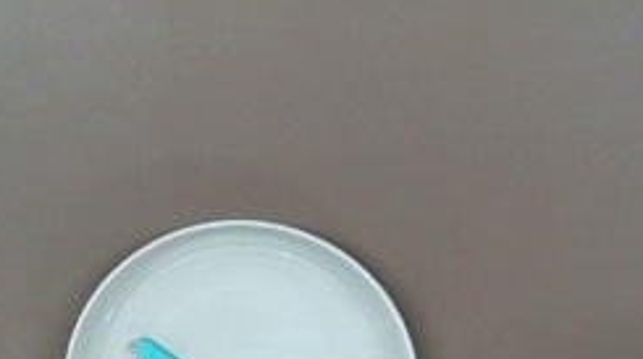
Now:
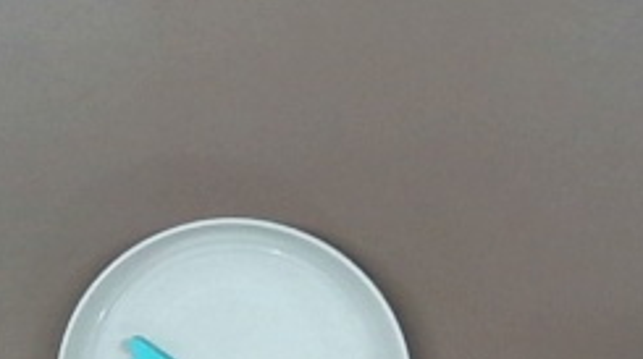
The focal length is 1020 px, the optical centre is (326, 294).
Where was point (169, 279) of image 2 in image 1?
[176, 280]
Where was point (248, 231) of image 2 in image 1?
[256, 233]
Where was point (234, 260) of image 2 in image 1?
[242, 262]
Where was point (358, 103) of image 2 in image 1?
[367, 106]
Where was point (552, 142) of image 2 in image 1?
[560, 147]
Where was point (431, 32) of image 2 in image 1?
[441, 36]
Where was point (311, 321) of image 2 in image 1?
[318, 323]
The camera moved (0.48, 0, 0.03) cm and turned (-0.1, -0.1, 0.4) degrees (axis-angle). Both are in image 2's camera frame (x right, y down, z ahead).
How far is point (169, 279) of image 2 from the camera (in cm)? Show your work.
Match in image 1: (176, 280)
Lens distortion: small
Without the rotation = (176, 280) rotated by (0.1, 0.1, -0.4) degrees = (178, 279)
Disparity in x = 178 − 169 = 9 px, too small to triangulate
Depth ≈ 57.1 cm
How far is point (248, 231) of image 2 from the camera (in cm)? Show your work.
Match in image 1: (256, 233)
Lens distortion: small
Without the rotation = (256, 233) rotated by (0.1, 0.1, -0.4) degrees = (257, 232)
Disparity in x = 257 − 248 = 9 px, too small to triangulate
Depth ≈ 55.8 cm
